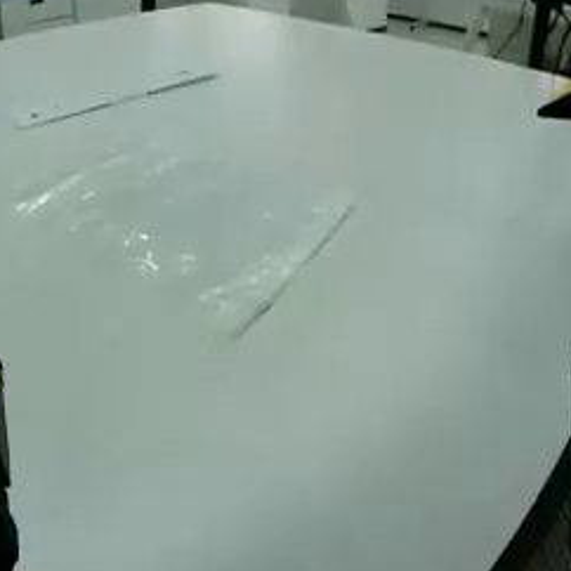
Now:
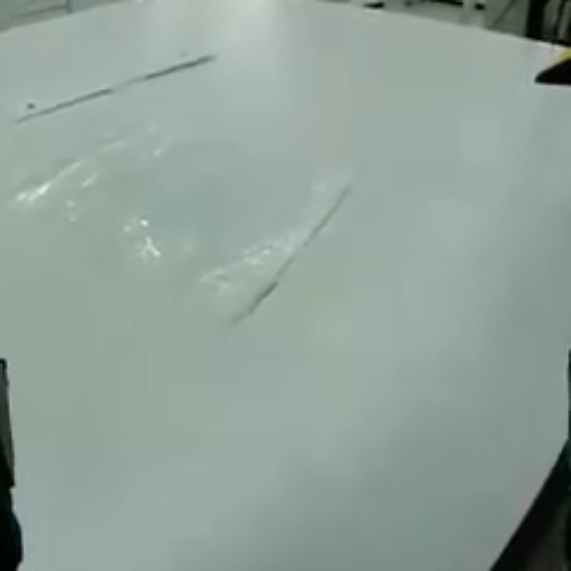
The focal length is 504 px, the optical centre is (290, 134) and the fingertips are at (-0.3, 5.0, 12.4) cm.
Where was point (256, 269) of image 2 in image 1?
[254, 290]
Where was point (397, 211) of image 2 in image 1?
[395, 236]
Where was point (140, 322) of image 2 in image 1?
[138, 333]
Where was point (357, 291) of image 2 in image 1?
[354, 313]
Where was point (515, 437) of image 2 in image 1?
[509, 449]
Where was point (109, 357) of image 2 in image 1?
[106, 366]
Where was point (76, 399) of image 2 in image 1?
[73, 405]
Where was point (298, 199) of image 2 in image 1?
[299, 219]
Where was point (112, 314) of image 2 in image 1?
[110, 325]
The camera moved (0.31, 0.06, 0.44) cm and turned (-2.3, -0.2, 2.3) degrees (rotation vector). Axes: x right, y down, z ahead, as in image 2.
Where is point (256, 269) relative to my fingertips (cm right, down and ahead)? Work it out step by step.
Same point in image 1: (254, 290)
Lens distortion: small
Without the rotation = (254, 290) rotated by (2.3, 0.2, -2.3) degrees = (262, 269)
Shift in x = 262 - 256 = 6 px, too small to triangulate
Estimated depth: about 30.2 cm
Right of the camera: about -2.1 cm
Down from the camera: about 8.3 cm
Offset = (right, down, depth) - fingertips = (-2.1, 8.3, 30.2) - (-0.3, 5.0, 12.4) = (-1.8, 3.3, 17.8) cm
Between the fingers? no
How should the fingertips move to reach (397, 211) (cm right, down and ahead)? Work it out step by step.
Same point in image 1: (395, 236)
Lens distortion: small
Without the rotation = (395, 236) rotated by (2.3, 0.2, -2.3) degrees = (400, 211)
Shift in x = 400 - 397 = 3 px, too small to triangulate
Estimated depth: about 35.6 cm
Right of the camera: about 7.7 cm
Down from the camera: about 5.5 cm
Offset = (right, down, depth) - fingertips = (7.7, 5.5, 35.6) - (-0.3, 5.0, 12.4) = (8.0, 0.5, 23.2) cm
Between the fingers? no
